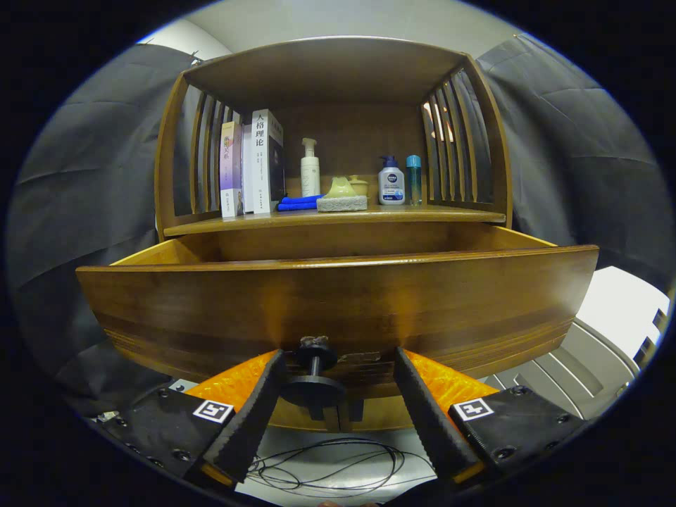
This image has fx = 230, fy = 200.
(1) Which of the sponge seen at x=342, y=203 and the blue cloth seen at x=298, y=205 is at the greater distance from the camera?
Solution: the blue cloth
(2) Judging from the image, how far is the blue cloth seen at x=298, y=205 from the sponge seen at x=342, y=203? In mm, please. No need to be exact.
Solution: 174 mm
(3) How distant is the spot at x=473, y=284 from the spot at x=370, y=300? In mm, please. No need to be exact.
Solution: 64 mm
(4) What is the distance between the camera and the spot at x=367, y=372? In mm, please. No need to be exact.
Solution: 140 mm
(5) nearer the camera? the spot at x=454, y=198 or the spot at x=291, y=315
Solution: the spot at x=291, y=315
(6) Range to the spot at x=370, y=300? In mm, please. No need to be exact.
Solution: 123 mm
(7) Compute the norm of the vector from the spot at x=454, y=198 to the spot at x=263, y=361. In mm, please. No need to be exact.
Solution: 498 mm
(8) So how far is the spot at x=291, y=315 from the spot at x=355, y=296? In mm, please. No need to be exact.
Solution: 40 mm
